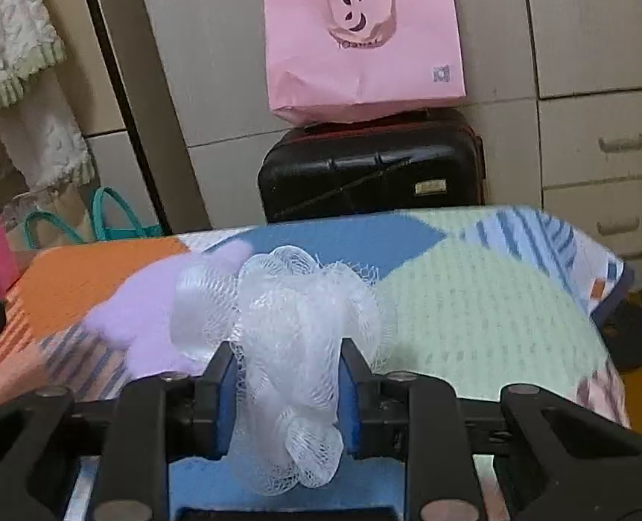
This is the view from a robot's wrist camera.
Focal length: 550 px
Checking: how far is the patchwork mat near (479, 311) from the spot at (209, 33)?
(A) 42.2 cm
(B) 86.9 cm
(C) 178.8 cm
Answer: (B) 86.9 cm
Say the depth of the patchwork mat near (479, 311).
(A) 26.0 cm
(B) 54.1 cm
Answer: (A) 26.0 cm
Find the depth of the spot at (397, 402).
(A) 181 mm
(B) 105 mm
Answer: (B) 105 mm
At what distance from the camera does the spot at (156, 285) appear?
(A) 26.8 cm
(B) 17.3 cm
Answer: (A) 26.8 cm
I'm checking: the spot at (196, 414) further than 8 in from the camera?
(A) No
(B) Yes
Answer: (A) No
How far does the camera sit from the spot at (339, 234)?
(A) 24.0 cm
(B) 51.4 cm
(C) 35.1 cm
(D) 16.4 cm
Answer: (C) 35.1 cm
